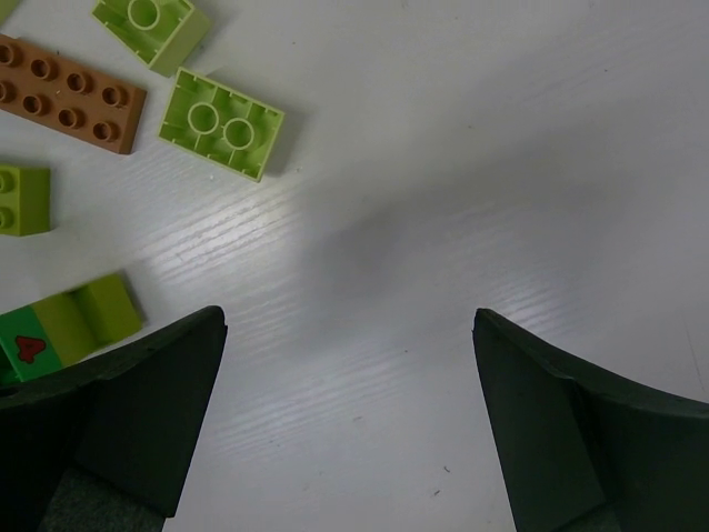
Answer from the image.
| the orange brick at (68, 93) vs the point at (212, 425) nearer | orange brick at (68, 93) |
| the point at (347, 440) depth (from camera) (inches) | 9.3 |
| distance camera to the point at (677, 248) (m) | 0.207 |
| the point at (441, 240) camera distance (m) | 0.211 |
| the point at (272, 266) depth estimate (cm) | 21.7 |
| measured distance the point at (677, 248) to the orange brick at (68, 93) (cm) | 29.4 |
